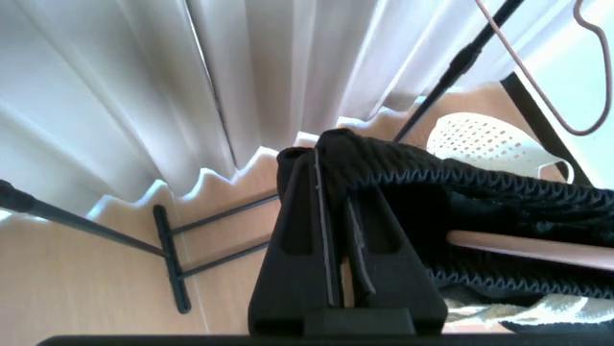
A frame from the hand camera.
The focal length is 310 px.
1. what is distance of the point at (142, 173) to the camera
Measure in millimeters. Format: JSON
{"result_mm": 1156}
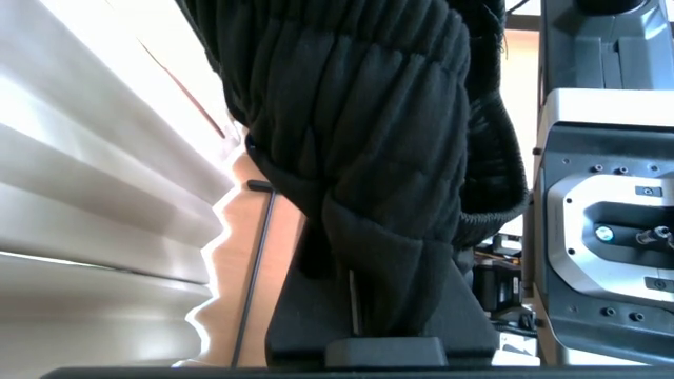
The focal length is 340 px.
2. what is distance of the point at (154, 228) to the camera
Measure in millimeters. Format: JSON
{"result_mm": 1091}
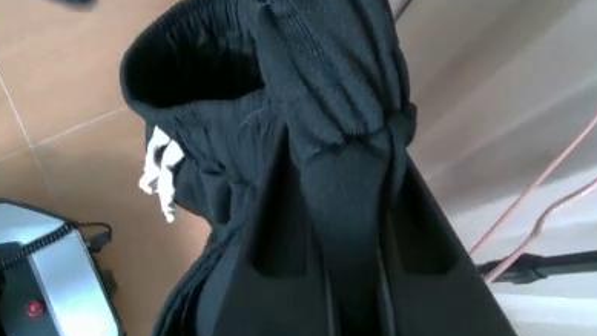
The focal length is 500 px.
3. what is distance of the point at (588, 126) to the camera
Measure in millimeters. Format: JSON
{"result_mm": 725}
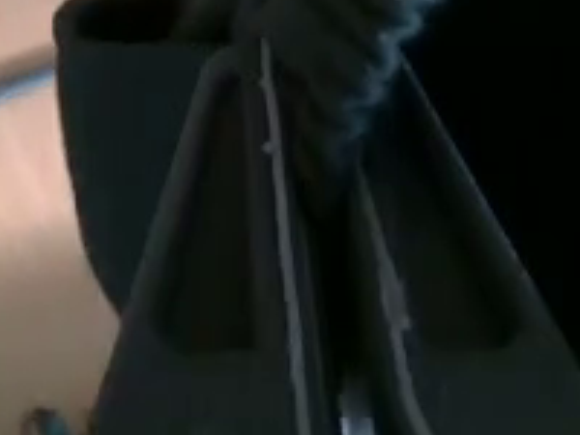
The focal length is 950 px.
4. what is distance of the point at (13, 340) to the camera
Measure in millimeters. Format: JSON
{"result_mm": 1141}
